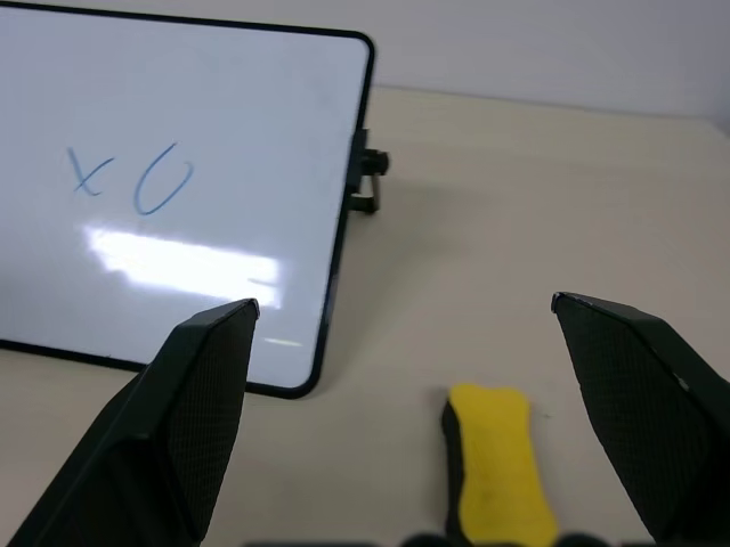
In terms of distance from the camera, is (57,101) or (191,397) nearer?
(191,397)

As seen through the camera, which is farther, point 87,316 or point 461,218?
point 461,218

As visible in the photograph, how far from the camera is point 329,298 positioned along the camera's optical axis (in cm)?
22.5

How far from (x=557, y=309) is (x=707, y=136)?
0.56 m

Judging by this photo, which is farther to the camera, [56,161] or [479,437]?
[56,161]

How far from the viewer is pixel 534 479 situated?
6.72 inches

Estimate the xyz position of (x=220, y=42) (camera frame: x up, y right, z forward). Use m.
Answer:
(0.131, -0.079, 0.253)

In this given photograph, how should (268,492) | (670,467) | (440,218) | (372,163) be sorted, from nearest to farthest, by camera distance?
(670,467) → (268,492) → (372,163) → (440,218)

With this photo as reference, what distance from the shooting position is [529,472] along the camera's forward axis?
6.80 inches

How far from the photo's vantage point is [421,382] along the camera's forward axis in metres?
0.23

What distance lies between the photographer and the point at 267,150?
0.24 m

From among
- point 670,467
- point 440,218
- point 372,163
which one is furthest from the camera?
point 440,218

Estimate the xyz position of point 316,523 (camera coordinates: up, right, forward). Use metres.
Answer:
(-0.098, -0.017, 0.174)

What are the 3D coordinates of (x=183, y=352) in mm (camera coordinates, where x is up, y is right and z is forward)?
(-13, -28, 72)

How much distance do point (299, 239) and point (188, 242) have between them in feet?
0.19

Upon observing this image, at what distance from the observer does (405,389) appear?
8.83 inches

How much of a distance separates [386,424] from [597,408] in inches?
5.30

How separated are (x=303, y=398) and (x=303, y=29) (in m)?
0.20

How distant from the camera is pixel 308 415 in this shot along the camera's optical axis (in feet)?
0.69

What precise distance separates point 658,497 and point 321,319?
6.60 inches

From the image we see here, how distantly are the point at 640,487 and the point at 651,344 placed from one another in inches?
0.94

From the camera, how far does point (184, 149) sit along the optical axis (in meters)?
0.24

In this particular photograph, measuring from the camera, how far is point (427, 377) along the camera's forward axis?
230 mm
